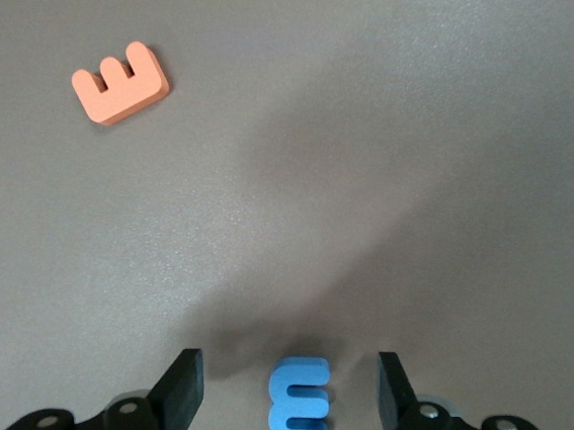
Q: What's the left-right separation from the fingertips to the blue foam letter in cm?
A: right 0.5
